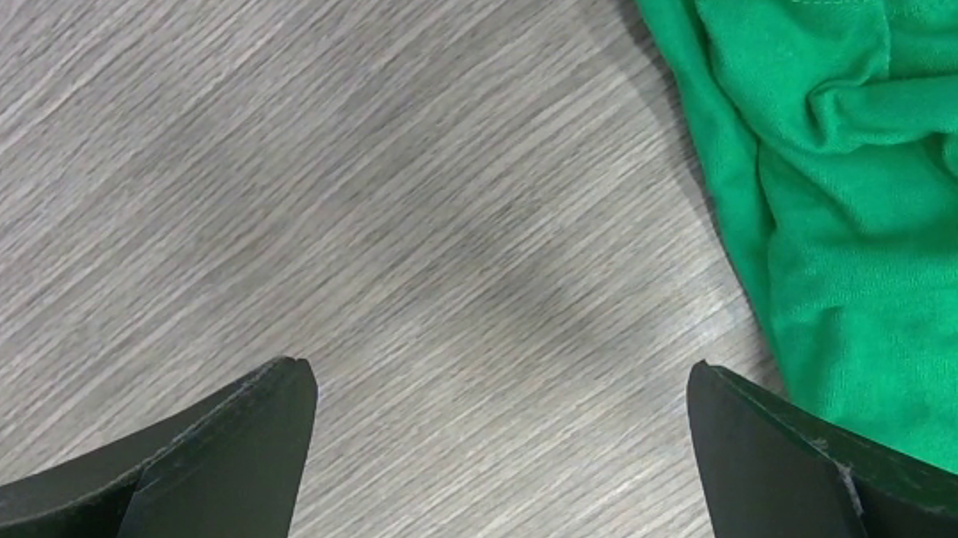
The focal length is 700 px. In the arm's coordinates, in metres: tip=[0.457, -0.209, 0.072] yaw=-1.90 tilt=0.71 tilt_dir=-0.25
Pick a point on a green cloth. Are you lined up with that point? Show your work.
Green cloth: pixel (866, 27)
Where the gripper would land if lowered vertically: (513, 324)
Error right in the image ≈ 0.078 m
Error up in the image ≈ 0.074 m
Image right, in the arm's axes = (cos(yaw), sin(yaw)) = (cos(-1.90), sin(-1.90)) = (-0.323, -0.946)
Image up, in the arm's axes = (-sin(yaw), cos(yaw)) = (0.946, -0.323)
Move = error right × image right + error up × image up = 0.078 × (-0.323, -0.946) + 0.074 × (0.946, -0.323) = (0.045, -0.098) m
Target = tip + move = (0.457, -0.209) + (0.045, -0.098) = (0.502, -0.307) m
Length of the move = √(0.045² + (-0.098)²) = 0.108 m
Lined up (within 0.02 m)? 0.108 ≥ 0.02, so no
